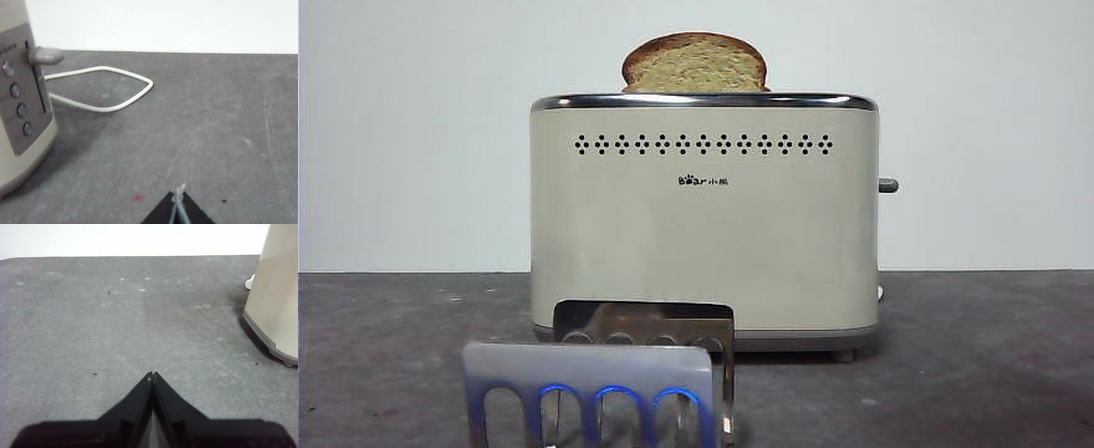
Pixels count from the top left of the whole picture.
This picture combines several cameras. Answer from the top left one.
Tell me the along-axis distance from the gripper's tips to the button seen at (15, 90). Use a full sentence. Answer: In the gripper's forward direction, the gap from the tips to the button seen at (15, 90) measures 14.4 cm.
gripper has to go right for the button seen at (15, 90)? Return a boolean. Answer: False
